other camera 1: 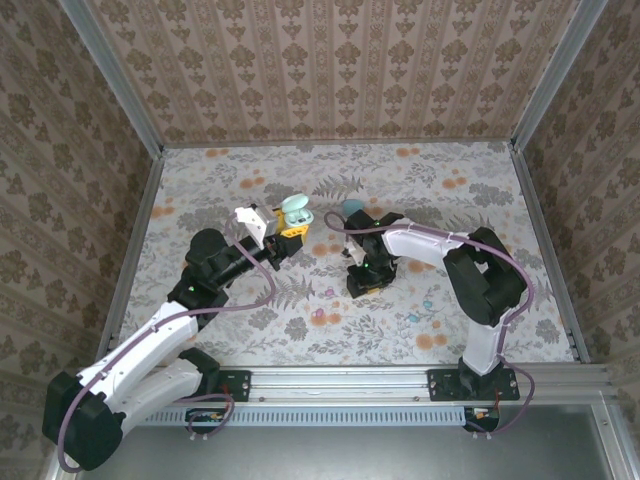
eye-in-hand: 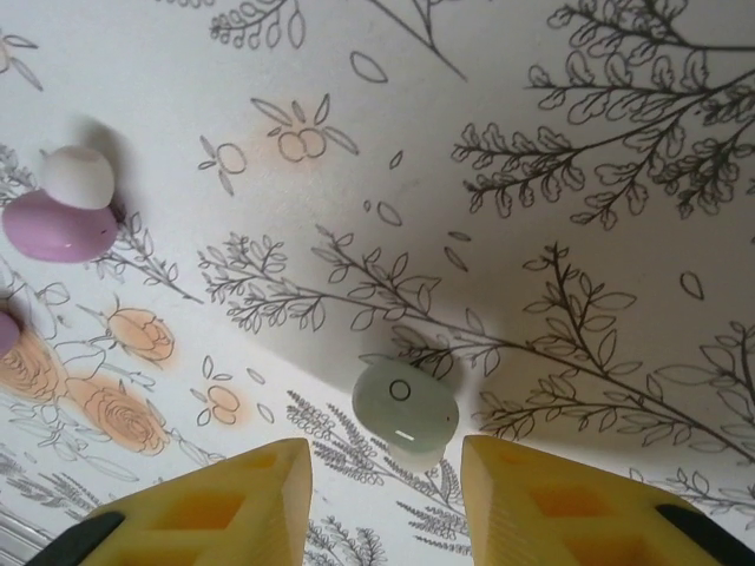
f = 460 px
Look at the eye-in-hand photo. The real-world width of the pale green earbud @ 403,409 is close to 21 millimetres.
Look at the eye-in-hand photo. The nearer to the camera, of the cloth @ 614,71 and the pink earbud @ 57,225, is the cloth.
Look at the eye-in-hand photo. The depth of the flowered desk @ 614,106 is 63 millimetres.
